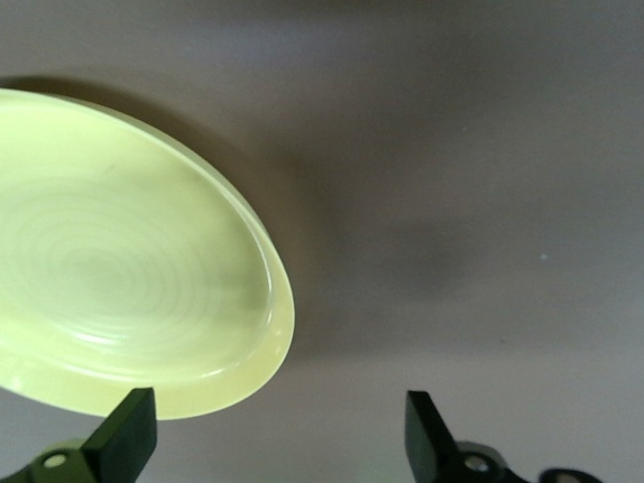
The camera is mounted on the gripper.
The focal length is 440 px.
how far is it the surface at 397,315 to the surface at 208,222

9.8 centimetres

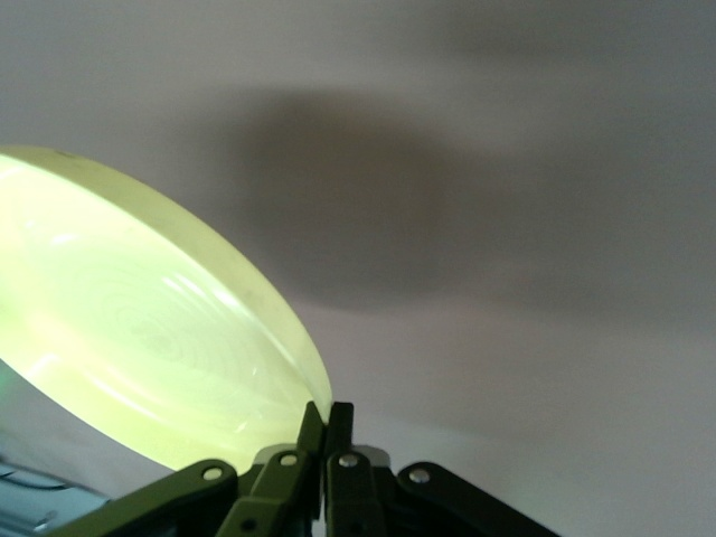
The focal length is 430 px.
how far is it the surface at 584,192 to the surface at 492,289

9.8 centimetres

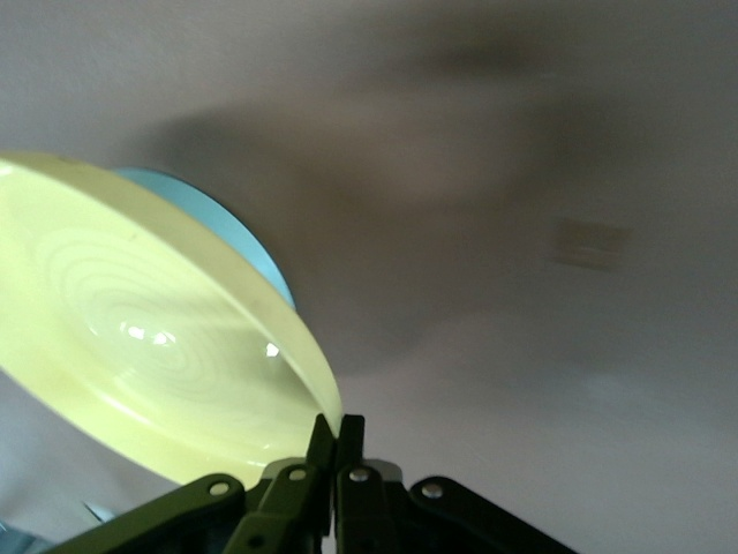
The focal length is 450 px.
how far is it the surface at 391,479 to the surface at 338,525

3.5 centimetres

